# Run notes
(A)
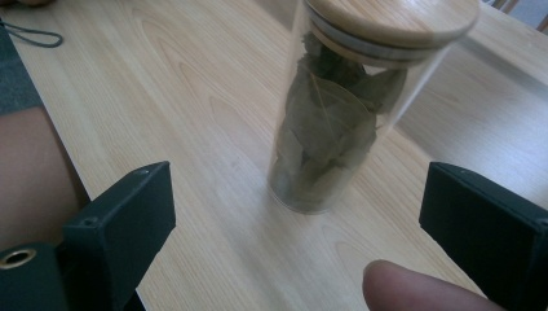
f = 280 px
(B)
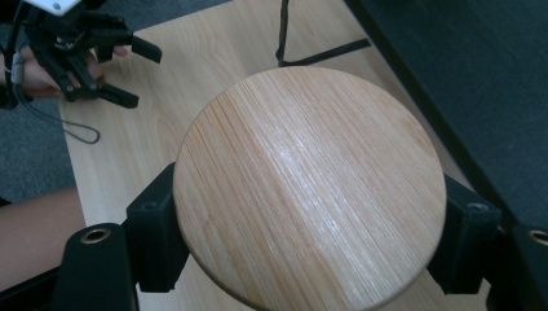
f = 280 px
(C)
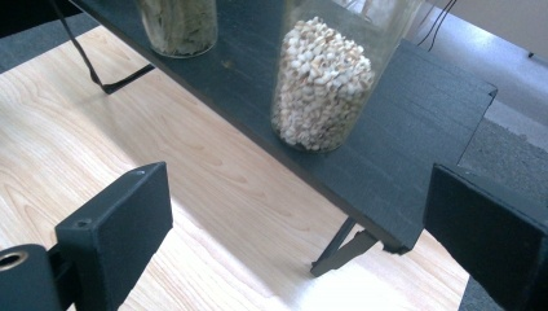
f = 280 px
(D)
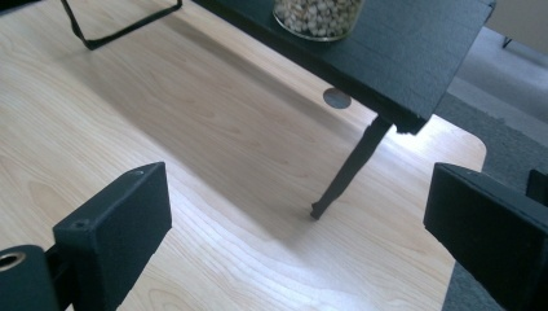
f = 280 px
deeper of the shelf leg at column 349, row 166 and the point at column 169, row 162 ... the point at column 169, row 162
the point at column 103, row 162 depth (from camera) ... 40.7 cm
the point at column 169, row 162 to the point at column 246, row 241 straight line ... 16.4 cm
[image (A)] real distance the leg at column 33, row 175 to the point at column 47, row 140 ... 3.7 cm
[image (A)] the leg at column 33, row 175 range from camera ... 25.9 cm
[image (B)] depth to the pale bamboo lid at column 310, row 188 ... 6.7 cm
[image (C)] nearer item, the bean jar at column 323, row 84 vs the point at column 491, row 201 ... the point at column 491, row 201
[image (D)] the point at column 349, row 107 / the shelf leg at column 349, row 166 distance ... 27.7 cm
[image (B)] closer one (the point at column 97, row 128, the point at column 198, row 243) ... the point at column 198, row 243
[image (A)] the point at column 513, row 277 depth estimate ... 6.6 cm
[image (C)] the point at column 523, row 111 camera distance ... 151.1 cm
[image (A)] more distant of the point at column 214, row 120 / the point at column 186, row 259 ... the point at column 214, row 120
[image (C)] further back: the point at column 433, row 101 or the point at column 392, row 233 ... the point at column 433, row 101
